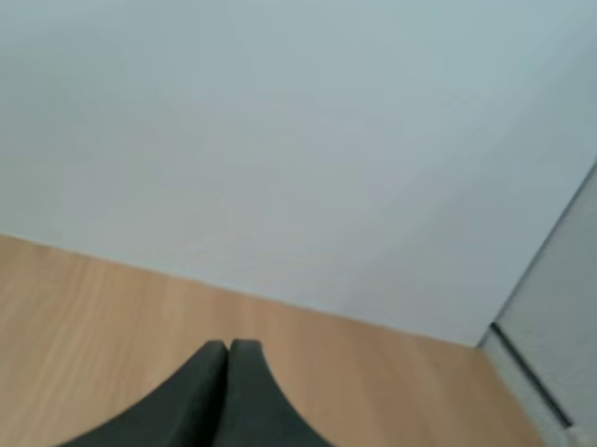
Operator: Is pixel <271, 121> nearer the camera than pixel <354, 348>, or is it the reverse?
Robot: pixel <271, 121>
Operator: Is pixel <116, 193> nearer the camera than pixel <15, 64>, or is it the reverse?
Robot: pixel <15, 64>
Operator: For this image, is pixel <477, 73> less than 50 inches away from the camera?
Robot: yes
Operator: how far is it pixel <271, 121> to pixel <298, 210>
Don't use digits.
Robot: four inches
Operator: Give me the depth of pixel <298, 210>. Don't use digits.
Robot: twenty inches
